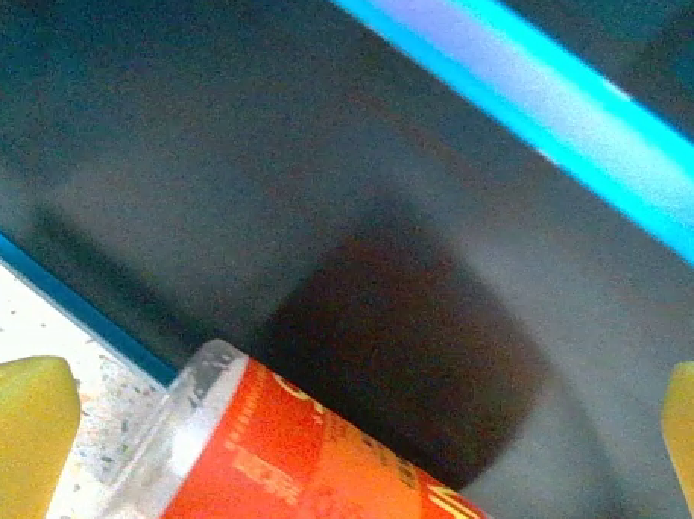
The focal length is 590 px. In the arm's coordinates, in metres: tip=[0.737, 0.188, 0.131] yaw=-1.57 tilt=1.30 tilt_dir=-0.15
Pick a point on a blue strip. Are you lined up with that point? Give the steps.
Blue strip: at (61, 295)
Going straight down, the gripper lands at: (266, 478)
Gap right in the picture ≈ -0.056 m
Gap up in the picture ≈ 0.069 m
Picture right, in the arm's axes = (cos(yaw), sin(yaw)) = (cos(-1.57), sin(-1.57)) = (0.001, -1.000)
Picture up, in the arm's axes = (-sin(yaw), cos(yaw)) = (1.000, 0.001)
Move = gap right × picture right + gap up × picture up = -0.056 × (0.001, -1.000) + 0.069 × (1.000, 0.001) = (0.069, 0.056) m
Target = tip + move = (0.737, 0.188) + (0.069, 0.056) = (0.806, 0.244) m
Distance to move = √(0.069² + 0.056²) = 0.089 m
Lined up (within 0.02 m)? 0.089 ≥ 0.02, so no
